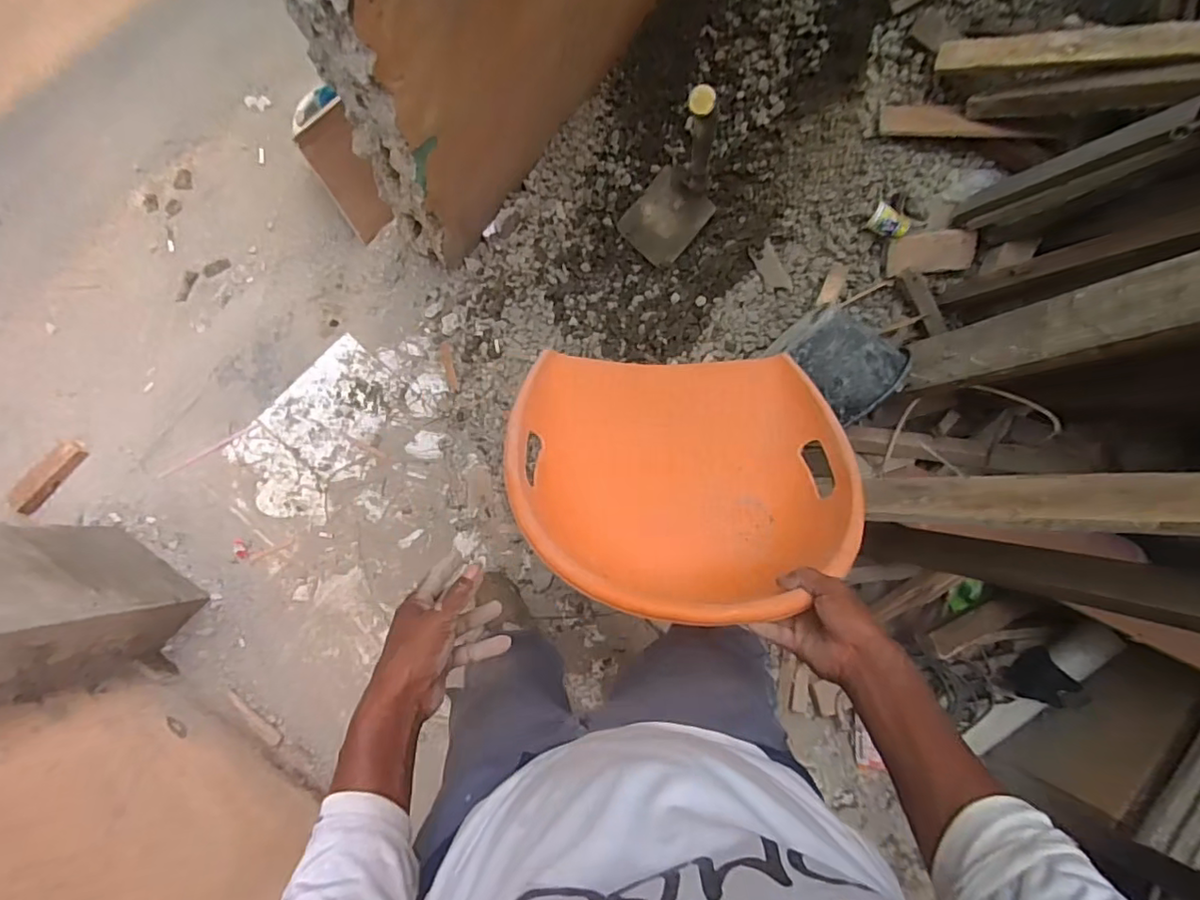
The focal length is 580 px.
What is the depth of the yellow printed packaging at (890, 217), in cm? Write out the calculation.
Edges: (872, 213), (906, 233)
Actual size ~ 8.9 cm
Apparent size = sqrt((906 - 872)**2 + (233 - 213)**2) = 39 px
Depth = focal length * actual size / apparent size = 580 * 8.9 / 39 = 132.4 cm
